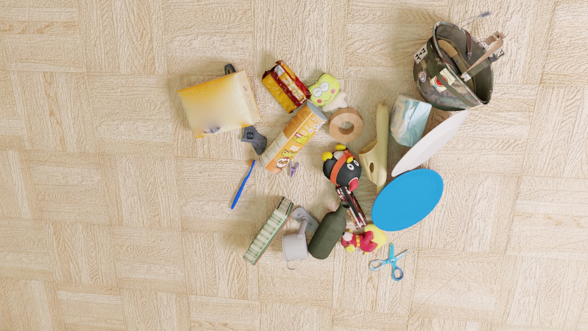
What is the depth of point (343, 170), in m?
1.121
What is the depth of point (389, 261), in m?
1.301
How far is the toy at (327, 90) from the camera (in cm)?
114.1
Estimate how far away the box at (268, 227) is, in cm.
126.7
